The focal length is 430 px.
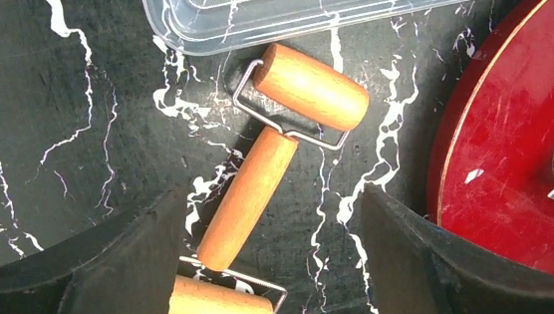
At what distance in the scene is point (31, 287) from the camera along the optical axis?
0.199 ft

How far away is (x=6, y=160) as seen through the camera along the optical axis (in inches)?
8.69

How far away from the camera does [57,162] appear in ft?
0.75

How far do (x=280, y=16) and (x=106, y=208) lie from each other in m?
0.14

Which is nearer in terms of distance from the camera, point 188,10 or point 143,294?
point 143,294

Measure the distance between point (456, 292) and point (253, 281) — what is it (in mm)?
216

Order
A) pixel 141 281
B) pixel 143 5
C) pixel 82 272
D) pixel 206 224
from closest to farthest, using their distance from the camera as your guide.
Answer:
pixel 82 272, pixel 141 281, pixel 143 5, pixel 206 224

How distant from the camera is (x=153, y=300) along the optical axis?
11.3 centimetres

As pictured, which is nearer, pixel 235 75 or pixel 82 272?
pixel 82 272

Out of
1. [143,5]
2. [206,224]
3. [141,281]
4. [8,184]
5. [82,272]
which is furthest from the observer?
[206,224]

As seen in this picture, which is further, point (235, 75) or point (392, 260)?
point (235, 75)

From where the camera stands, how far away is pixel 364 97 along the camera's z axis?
232 millimetres

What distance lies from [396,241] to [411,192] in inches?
8.13

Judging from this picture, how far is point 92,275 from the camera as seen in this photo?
3.00 inches

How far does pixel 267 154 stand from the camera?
234 millimetres

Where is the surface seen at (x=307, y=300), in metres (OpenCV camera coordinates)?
(0.022, 0.104, 0.315)

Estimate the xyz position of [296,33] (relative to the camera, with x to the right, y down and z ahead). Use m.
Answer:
(0.010, -0.065, 0.225)

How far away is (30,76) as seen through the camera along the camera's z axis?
20.8cm

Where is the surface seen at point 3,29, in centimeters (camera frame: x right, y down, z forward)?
(-12.8, -5.9, 19.7)

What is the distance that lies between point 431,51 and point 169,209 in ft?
0.67

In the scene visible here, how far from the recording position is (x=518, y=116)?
29.8cm

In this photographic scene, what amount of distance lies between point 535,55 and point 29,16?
30.1cm

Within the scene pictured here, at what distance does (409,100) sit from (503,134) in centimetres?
8.2
